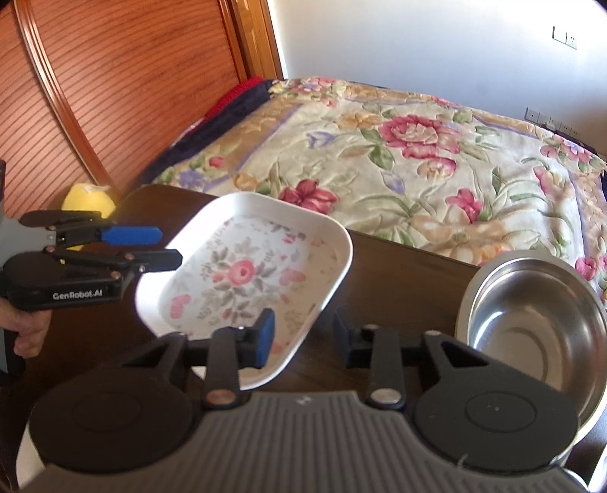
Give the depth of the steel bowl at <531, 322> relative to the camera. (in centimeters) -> It's 15.2 centimeters away.
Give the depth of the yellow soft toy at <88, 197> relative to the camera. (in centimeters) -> It's 49.0 centimeters away.
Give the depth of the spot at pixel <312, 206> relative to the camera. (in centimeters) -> It's 62.7 centimeters away.
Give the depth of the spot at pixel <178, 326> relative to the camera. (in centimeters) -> It's 17.3 centimeters away.
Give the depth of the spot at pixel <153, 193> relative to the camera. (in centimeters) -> It's 32.2 centimeters away.
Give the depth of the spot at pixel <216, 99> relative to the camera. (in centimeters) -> It's 89.1 centimeters away.
